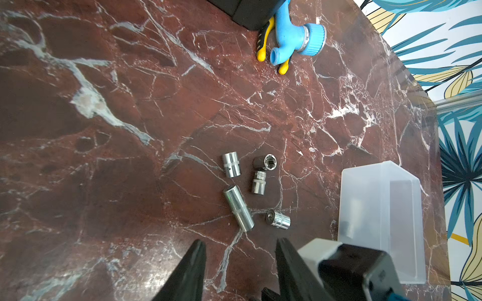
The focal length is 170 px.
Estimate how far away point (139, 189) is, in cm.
15.3
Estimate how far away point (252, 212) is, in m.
0.205
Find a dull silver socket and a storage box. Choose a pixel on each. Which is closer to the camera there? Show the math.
Dull silver socket: pixel (263, 162), depth: about 19.4 cm
Storage box: pixel (380, 198), depth: about 23.2 cm
Compare the depths: 19.4 < 23.2
Closer: dull silver socket
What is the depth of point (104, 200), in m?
0.140
